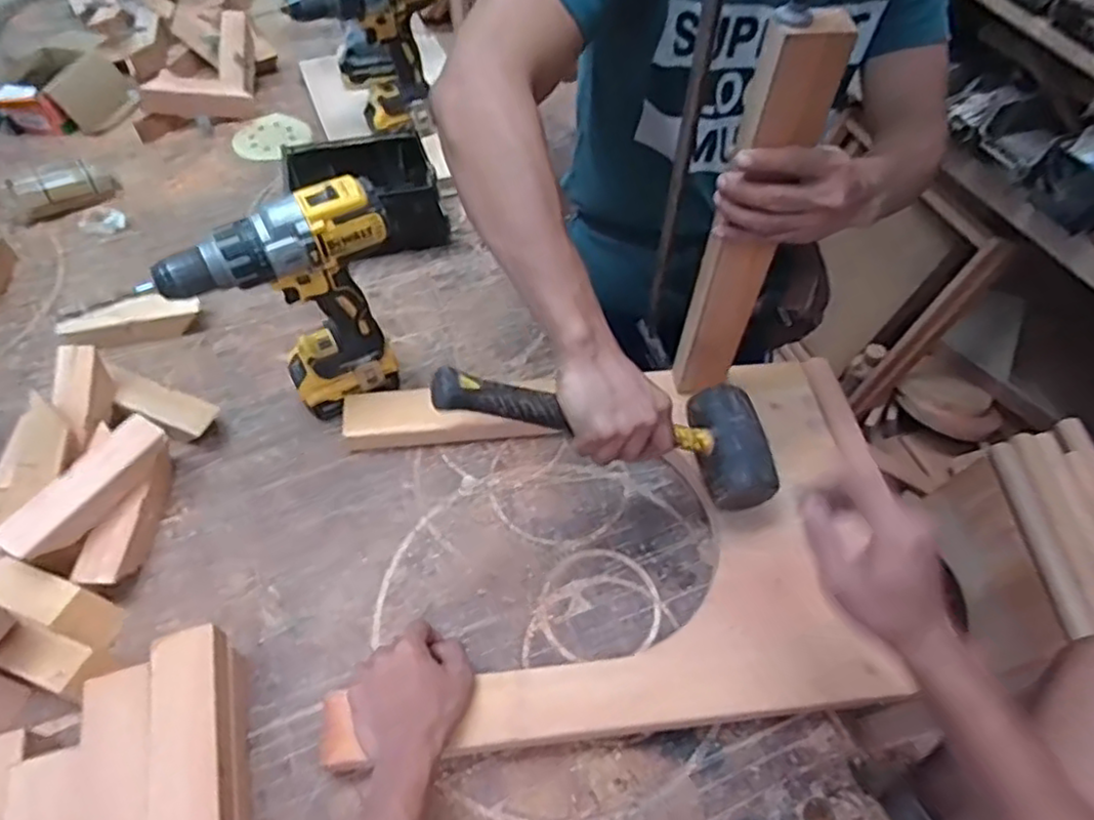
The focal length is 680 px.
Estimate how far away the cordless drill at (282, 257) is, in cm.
70.1
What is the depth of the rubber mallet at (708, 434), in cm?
61.2
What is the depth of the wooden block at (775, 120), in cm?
61.5
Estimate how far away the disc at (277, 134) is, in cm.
110.7
